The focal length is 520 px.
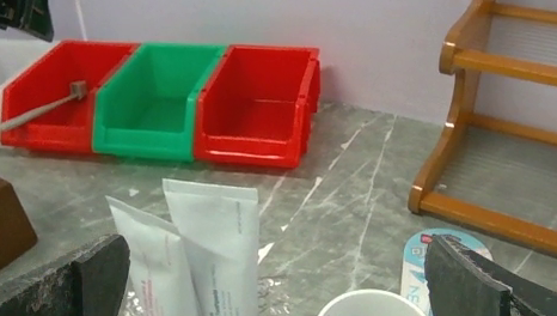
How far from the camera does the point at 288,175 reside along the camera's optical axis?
1.924 ft

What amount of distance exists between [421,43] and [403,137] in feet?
0.367

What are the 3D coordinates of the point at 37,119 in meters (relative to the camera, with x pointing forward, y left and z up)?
(0.667, 0.305, 0.048)

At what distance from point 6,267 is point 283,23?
43.9 centimetres

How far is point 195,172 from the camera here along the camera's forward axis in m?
0.599

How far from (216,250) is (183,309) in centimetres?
4.2

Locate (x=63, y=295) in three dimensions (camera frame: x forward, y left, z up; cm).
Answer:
(11.1, 4.6, -2.9)

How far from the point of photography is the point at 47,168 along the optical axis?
0.623m

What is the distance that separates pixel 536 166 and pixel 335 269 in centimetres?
26.8

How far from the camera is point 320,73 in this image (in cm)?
70.6

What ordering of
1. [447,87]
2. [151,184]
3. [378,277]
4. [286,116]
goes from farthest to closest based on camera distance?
[286,116] > [447,87] > [151,184] > [378,277]

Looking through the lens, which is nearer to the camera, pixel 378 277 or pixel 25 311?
pixel 25 311

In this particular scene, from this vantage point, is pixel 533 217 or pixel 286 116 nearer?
pixel 533 217

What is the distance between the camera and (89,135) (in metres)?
0.600

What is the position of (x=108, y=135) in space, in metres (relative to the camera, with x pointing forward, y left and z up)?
(0.595, 0.193, 0.024)

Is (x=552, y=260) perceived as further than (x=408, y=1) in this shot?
No

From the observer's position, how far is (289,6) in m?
0.682

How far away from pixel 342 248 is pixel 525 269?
0.165 m

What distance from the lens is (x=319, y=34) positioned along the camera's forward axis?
2.231 feet

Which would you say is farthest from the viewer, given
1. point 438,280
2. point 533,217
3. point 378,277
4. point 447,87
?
point 447,87

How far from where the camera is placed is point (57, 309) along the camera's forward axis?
0.108 meters

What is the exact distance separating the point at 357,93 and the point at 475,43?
20.8cm

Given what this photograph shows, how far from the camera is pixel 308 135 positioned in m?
0.649
